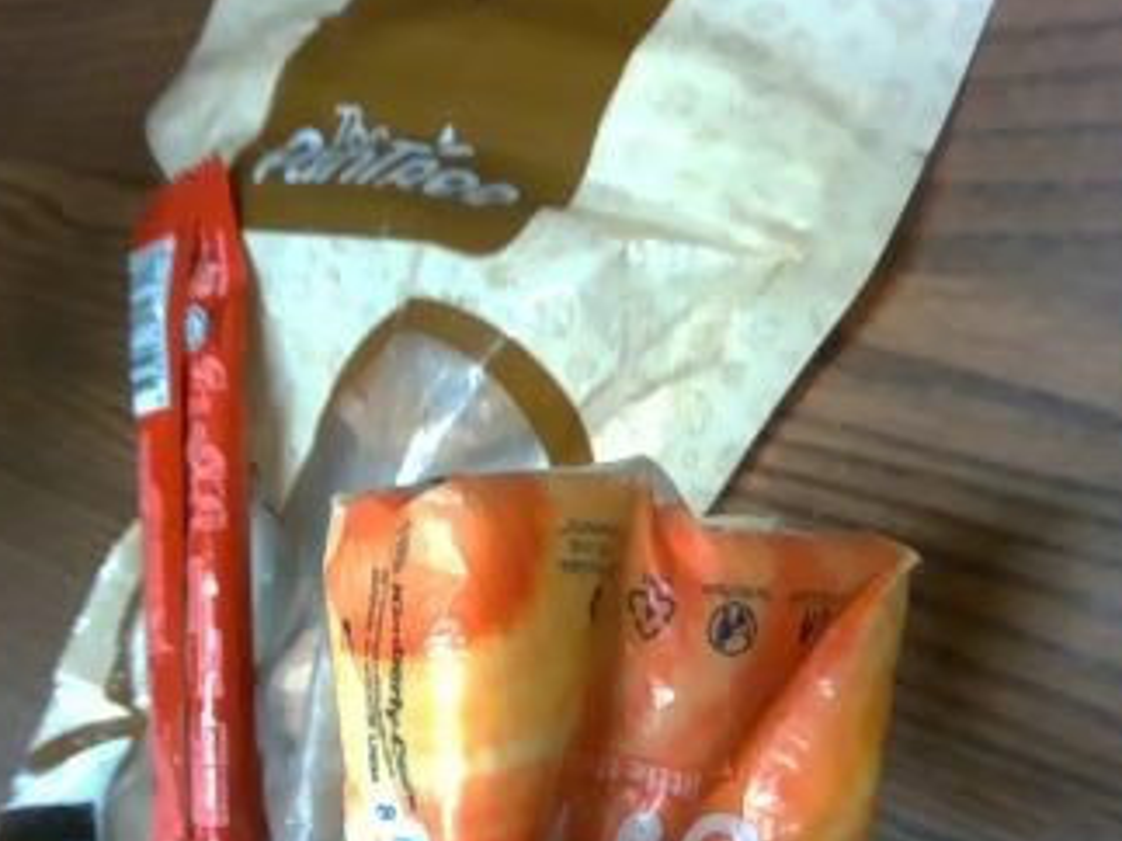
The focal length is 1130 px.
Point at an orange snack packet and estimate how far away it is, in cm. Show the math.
Position in the image: (620, 658)
Edge pixels: (348, 790), (872, 822)
Apparent span = sqrt((872 - 348)**2 + (822 - 790)**2) = 525 px
Physical span ~ 4.8 cm
Depth = focal length * physical span / apparent span = 1130 * 4.8 / 525 = 10.3 cm
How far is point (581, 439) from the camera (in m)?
0.159
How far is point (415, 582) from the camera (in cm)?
8.8
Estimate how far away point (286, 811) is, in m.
0.176
